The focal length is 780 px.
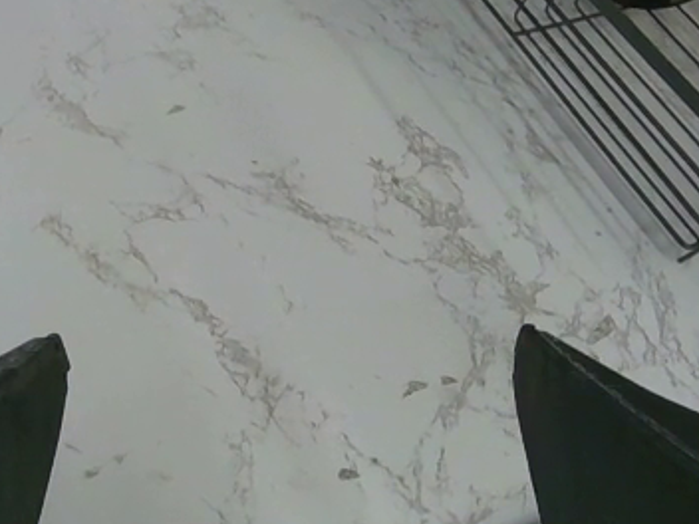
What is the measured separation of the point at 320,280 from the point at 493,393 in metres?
0.12

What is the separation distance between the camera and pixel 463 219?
494 millimetres

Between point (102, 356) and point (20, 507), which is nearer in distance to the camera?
point (20, 507)

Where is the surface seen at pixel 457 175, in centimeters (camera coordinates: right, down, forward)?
(6.9, -5.6, 51.1)

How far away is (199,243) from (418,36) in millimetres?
243

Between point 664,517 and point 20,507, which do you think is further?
point 20,507

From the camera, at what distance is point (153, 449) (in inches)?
14.88

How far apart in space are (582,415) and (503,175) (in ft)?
1.37

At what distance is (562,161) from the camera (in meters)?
0.54

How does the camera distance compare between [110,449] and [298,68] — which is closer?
[110,449]

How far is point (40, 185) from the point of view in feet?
1.44

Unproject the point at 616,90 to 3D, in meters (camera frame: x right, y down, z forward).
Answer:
(0.197, -0.127, 0.588)

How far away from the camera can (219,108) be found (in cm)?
49.7

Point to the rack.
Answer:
[602, 34]

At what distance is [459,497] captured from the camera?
40.1 cm

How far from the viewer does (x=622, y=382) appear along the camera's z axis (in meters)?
0.12

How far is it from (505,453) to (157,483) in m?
0.18

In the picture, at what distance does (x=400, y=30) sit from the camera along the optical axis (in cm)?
57.1
